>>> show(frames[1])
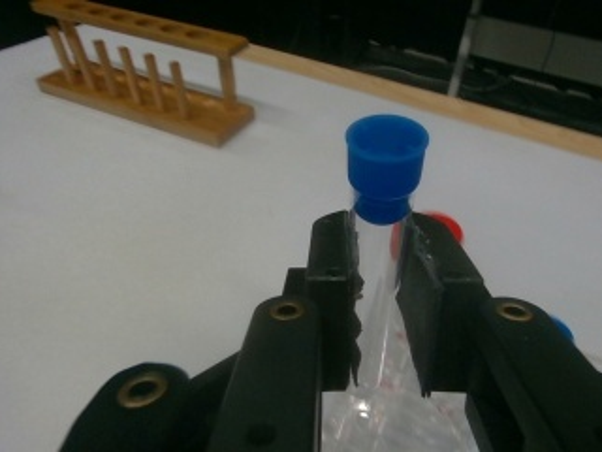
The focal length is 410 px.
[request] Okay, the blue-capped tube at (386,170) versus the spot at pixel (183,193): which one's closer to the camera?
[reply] the blue-capped tube at (386,170)
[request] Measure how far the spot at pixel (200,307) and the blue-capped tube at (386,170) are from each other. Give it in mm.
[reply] 229 millimeters
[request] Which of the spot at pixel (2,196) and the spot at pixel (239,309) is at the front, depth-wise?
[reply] the spot at pixel (239,309)
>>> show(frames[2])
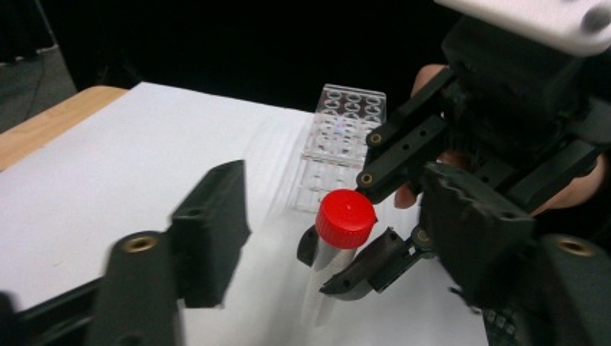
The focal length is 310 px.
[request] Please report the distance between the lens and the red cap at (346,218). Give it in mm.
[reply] 115 millimeters
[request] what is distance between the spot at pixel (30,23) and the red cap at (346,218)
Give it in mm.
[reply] 2645 millimeters
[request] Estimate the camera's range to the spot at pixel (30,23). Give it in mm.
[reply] 1912 millimeters
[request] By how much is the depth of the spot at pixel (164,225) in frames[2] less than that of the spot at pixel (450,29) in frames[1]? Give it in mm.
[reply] 1702 millimeters
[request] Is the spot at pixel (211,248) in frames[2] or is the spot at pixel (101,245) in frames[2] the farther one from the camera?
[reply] the spot at pixel (101,245) in frames[2]
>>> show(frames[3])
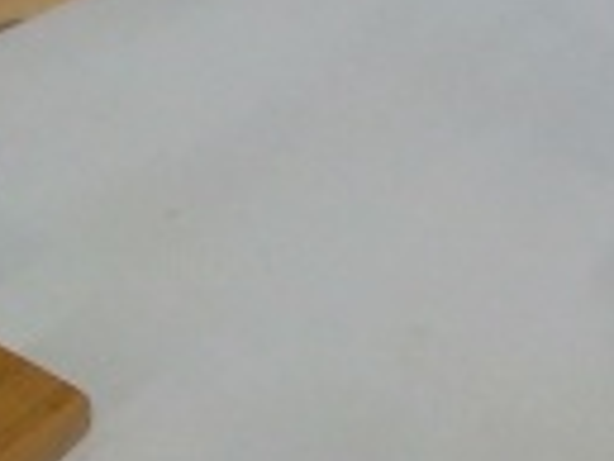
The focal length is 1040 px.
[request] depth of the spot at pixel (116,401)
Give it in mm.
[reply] 302 millimeters
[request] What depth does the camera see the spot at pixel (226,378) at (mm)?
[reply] 314 millimeters
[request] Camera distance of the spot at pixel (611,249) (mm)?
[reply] 381 millimeters
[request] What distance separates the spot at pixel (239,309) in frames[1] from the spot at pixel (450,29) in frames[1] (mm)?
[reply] 2176 millimeters
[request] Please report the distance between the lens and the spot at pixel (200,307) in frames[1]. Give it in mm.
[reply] 274 millimeters
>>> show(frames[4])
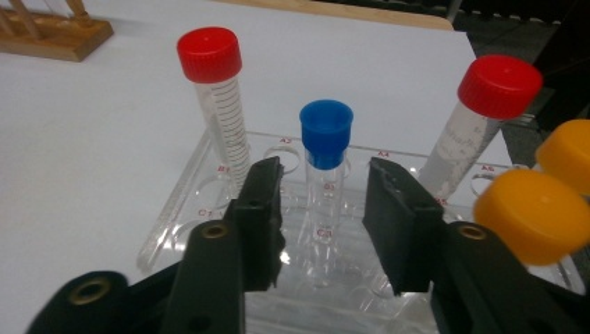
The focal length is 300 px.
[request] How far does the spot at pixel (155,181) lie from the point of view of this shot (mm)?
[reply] 221 millimeters
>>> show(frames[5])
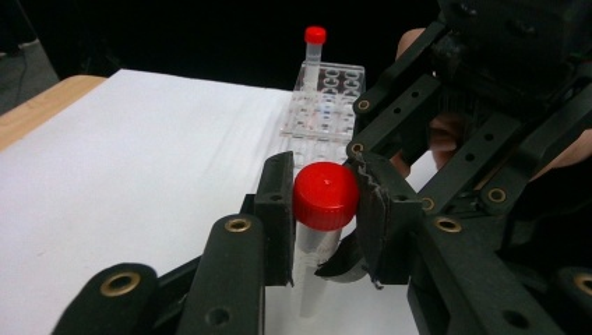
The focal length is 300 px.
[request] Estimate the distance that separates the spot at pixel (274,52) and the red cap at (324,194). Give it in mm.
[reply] 927 millimeters
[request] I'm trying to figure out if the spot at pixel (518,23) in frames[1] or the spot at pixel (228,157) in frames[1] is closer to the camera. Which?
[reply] the spot at pixel (228,157) in frames[1]
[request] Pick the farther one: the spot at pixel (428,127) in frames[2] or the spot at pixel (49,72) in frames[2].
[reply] the spot at pixel (49,72) in frames[2]
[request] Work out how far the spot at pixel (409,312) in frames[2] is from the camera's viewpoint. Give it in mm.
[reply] 256 millimeters
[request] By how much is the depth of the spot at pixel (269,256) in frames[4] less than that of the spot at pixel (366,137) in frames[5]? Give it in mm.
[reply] 62 millimeters
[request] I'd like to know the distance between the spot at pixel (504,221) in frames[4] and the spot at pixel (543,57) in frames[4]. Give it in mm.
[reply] 1414 millimeters
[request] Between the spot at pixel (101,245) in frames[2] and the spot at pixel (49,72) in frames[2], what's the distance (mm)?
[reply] 2165 millimeters
